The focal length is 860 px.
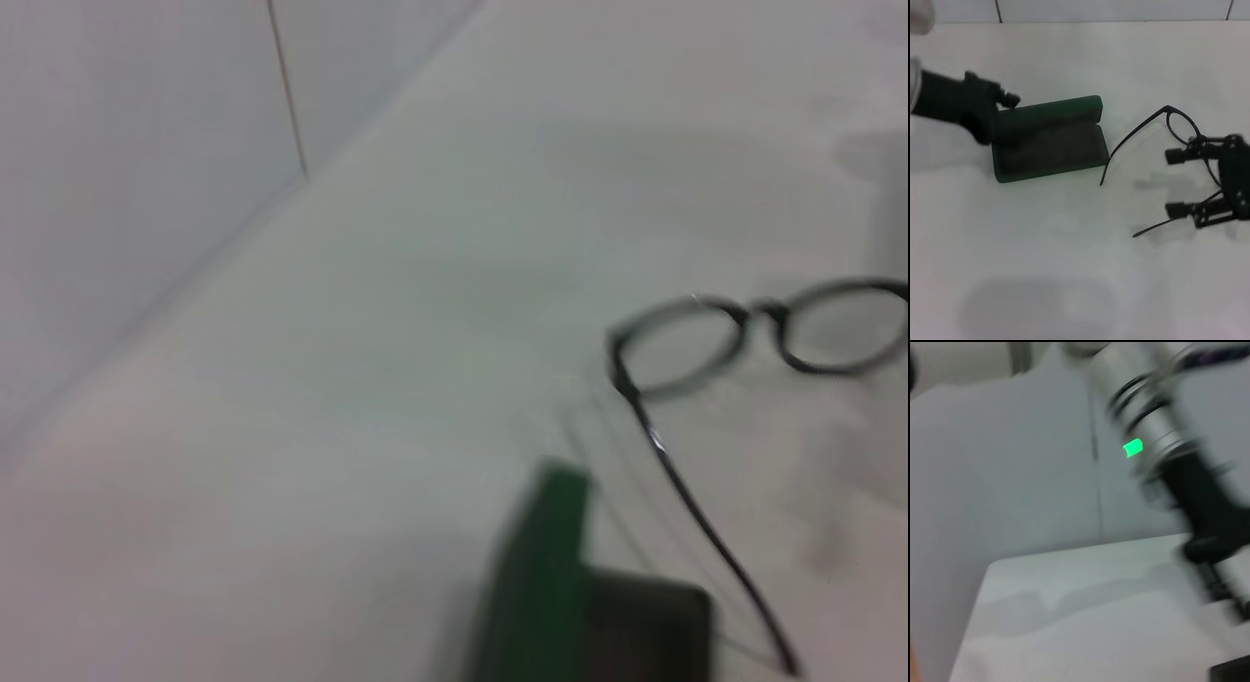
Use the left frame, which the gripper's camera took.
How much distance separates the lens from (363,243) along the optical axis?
1.588 feet

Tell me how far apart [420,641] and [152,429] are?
160mm

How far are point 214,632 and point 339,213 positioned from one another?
10.37 inches

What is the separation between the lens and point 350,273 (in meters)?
0.464

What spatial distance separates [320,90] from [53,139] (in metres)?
0.206

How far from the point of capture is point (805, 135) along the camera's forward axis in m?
0.553

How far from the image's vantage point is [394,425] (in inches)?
15.15

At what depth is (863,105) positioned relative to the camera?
578mm

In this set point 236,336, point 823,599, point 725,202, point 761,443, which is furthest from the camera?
point 725,202

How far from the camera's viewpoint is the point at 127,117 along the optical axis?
38.9cm

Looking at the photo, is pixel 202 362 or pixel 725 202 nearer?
pixel 202 362

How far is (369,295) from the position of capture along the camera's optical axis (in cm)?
45.1

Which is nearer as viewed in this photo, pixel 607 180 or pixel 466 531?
pixel 466 531

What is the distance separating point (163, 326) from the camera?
437 millimetres

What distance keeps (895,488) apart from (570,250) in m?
0.199

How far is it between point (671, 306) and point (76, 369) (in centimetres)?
29.1

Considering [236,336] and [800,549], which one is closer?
[800,549]

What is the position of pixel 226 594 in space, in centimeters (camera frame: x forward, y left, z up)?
(32.6, 8.2, -9.3)

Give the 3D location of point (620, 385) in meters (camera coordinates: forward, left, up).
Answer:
(0.401, -0.081, -0.019)

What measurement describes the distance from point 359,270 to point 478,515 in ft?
0.561

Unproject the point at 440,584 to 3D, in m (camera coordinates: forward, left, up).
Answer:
(0.326, 0.002, -0.090)

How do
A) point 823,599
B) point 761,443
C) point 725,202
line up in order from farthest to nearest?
point 725,202 > point 761,443 > point 823,599

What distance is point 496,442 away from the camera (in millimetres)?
377
